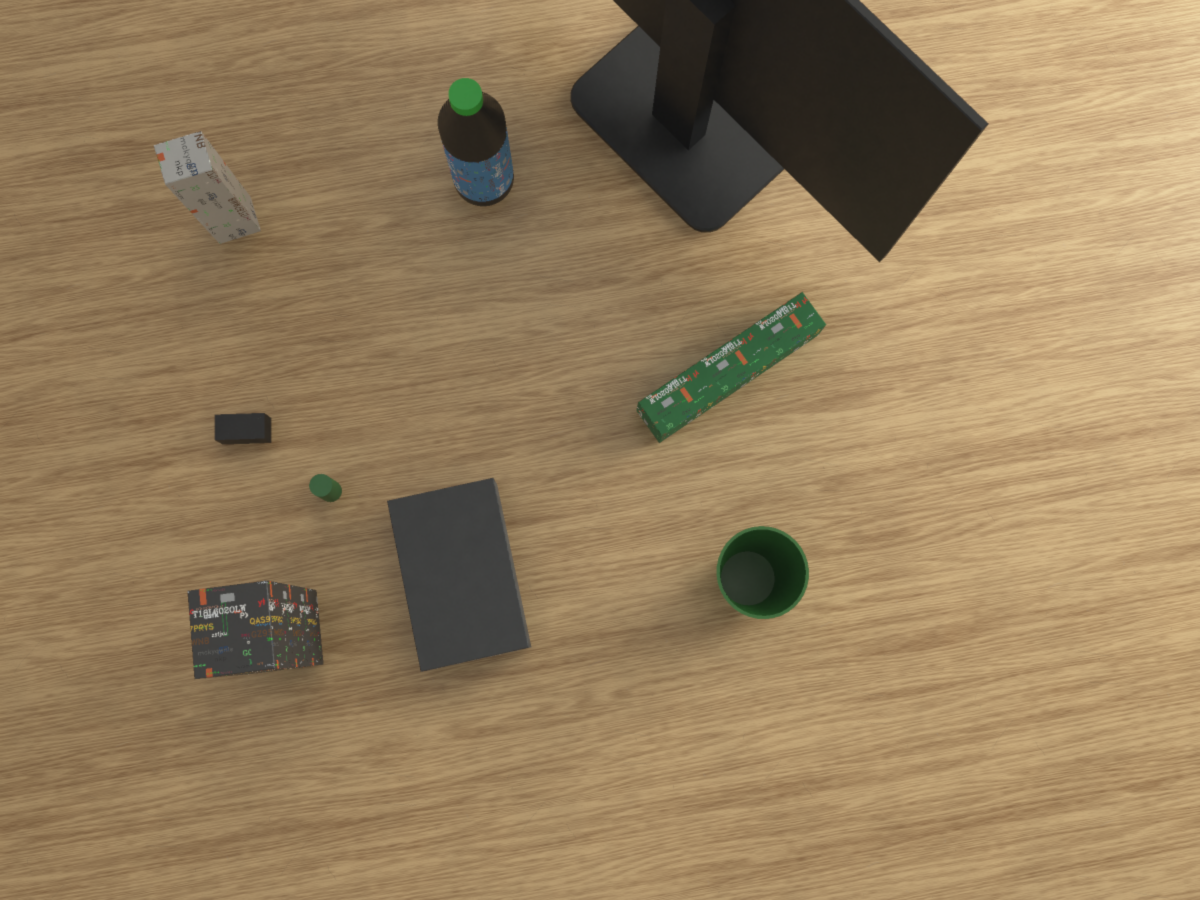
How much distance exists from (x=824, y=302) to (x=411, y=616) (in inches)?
20.75

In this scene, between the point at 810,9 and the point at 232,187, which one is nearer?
the point at 810,9

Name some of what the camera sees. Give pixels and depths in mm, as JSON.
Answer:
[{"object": "bottle", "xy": [476, 144], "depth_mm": 1159}]

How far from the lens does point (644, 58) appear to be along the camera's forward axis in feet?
4.344

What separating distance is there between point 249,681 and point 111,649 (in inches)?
5.53

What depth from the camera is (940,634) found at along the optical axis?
1.245 meters

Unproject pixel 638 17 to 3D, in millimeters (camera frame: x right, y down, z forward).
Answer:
(38, -424, 1226)

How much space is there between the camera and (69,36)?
1.331m

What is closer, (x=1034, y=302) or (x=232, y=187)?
(x=232, y=187)

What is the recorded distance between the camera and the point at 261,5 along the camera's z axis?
133.9 cm

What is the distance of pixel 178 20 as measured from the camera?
4.381 feet

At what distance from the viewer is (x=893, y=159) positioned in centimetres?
103.1

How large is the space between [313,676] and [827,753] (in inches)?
20.11

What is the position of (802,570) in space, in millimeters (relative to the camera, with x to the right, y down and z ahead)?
(187, 111, 1152)

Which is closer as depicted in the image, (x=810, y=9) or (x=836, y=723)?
(x=810, y=9)

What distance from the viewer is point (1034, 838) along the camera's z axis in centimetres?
121.7

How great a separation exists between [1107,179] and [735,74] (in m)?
0.449

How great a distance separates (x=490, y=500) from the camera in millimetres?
1206
